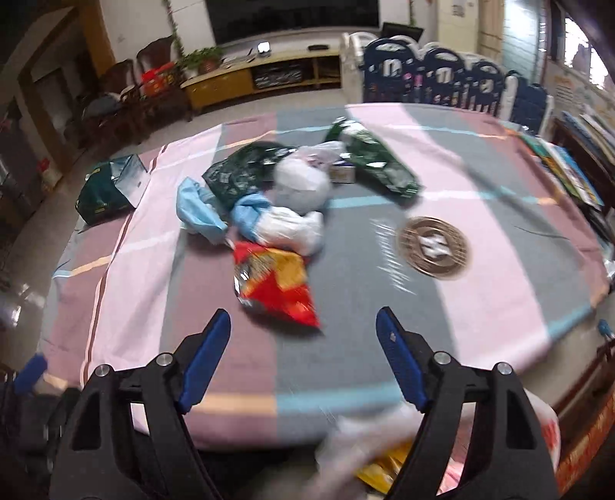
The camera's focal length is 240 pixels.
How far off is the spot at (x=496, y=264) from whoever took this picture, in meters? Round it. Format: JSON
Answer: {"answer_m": 0.20}
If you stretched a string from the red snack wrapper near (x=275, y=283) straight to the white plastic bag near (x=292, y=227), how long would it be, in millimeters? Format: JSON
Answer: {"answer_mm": 51}
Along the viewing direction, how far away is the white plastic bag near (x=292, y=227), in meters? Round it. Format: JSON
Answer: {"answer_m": 0.20}
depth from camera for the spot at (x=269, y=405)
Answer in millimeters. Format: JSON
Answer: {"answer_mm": 156}
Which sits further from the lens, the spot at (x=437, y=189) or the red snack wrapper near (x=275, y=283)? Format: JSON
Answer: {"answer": "spot at (x=437, y=189)"}
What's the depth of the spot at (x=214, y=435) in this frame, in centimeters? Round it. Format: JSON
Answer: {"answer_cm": 14}
